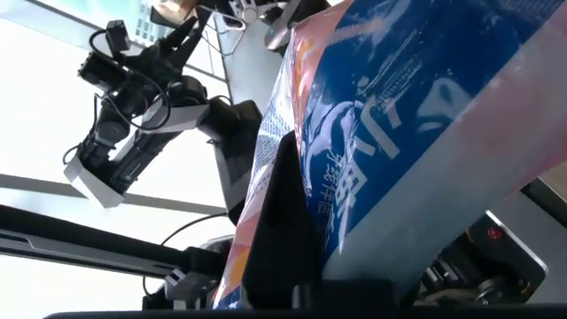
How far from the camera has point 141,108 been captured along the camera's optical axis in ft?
1.876

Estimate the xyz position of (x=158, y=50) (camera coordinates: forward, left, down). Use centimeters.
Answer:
(56.7, 24.4, -21.4)

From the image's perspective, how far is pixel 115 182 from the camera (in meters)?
0.639

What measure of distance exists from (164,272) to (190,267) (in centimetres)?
3.4

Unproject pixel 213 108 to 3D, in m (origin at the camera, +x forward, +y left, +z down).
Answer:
(0.637, 0.152, -0.111)

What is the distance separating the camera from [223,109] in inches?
25.59

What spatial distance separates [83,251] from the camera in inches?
12.00

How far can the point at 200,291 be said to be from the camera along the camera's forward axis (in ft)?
1.379

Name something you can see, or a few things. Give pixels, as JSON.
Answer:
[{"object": "packet", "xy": [400, 133]}]

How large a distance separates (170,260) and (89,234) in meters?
0.105

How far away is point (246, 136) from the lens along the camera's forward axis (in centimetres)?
64.8

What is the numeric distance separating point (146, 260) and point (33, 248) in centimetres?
11.2

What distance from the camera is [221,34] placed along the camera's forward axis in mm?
3325

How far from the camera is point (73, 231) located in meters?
0.300

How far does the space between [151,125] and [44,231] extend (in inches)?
13.04
